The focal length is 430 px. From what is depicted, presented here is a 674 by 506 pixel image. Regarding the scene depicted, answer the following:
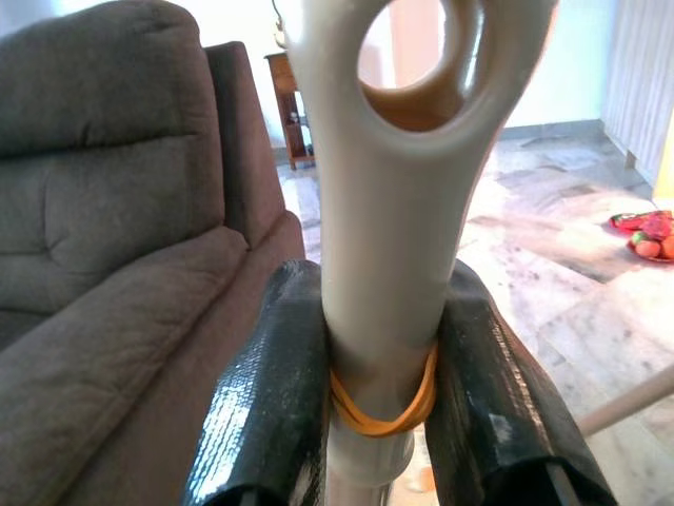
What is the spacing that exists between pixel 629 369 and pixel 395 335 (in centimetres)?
126.7

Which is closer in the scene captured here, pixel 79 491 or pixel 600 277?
pixel 79 491

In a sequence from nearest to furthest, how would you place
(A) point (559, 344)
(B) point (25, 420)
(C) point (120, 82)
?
(B) point (25, 420), (C) point (120, 82), (A) point (559, 344)

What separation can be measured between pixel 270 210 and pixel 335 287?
91.2 centimetres

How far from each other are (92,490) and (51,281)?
0.53 meters

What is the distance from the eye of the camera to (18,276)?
88.4 cm

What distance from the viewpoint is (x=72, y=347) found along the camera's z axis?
1.796ft

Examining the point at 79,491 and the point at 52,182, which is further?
the point at 52,182

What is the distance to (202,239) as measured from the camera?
0.82m

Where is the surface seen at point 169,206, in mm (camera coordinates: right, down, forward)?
(-322, -83, 801)

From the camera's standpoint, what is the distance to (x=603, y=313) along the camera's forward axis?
1.26m

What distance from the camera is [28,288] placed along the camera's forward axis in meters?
0.88

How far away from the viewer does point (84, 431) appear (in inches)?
18.50

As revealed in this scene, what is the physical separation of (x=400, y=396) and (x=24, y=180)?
1.03 m

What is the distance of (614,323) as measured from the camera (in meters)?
1.23

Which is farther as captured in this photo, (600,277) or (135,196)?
(600,277)

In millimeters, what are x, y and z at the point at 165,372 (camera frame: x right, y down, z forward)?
(-244, 168, 595)

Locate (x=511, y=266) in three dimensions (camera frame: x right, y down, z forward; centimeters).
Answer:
(60.4, 5.4, 154.0)

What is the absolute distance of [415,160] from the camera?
0.255 ft

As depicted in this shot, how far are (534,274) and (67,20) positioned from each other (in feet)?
4.72

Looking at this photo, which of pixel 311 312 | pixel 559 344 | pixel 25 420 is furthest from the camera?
pixel 559 344

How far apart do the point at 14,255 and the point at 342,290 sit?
41.91 inches

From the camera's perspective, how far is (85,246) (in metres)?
0.82
